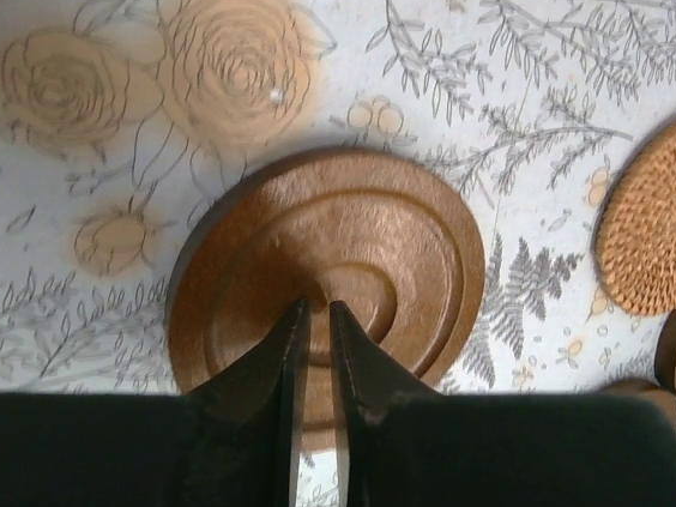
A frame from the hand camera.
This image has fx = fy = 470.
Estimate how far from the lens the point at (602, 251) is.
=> 0.200 metres
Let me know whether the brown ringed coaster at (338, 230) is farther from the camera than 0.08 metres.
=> Yes
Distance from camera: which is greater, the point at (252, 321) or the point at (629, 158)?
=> The point at (629, 158)
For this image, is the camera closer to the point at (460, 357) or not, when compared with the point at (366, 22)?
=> No
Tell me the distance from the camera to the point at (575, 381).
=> 0.240 metres
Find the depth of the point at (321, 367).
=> 0.158 metres
